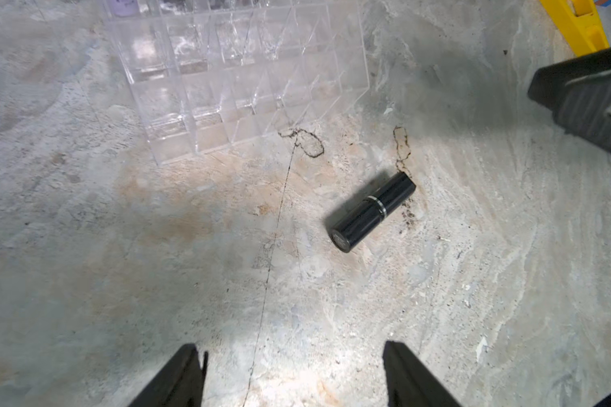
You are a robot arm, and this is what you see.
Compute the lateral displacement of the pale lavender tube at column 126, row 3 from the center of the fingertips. 8.4 cm to the left
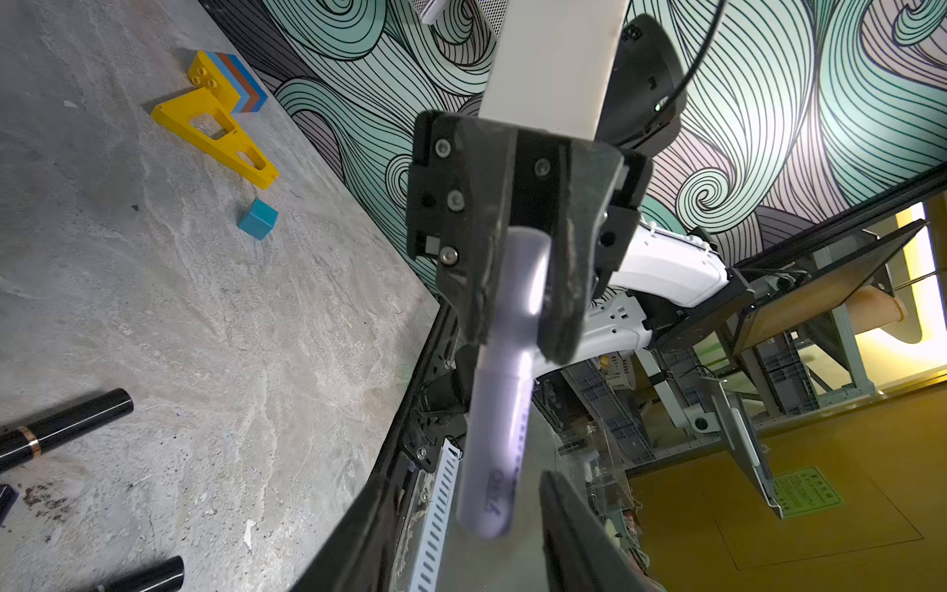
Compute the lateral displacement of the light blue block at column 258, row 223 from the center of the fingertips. 25.4 cm to the left
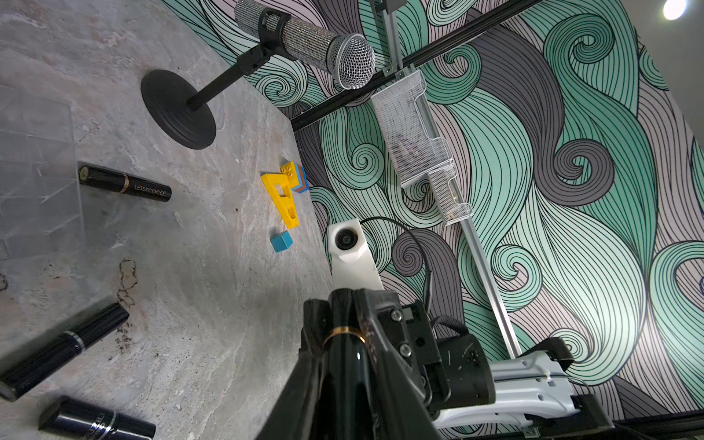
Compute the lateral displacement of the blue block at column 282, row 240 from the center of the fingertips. 13.1 cm to the left
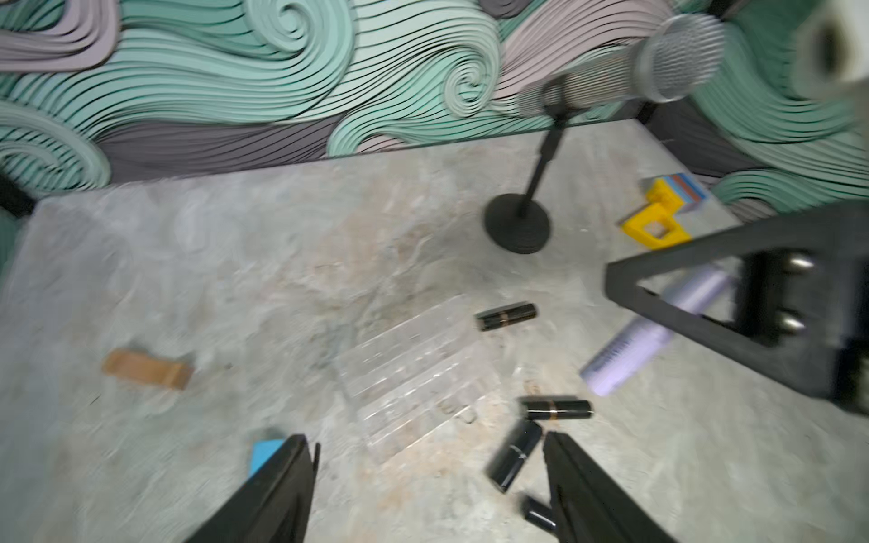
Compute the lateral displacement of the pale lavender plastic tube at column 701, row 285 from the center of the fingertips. 12.6 cm to the right
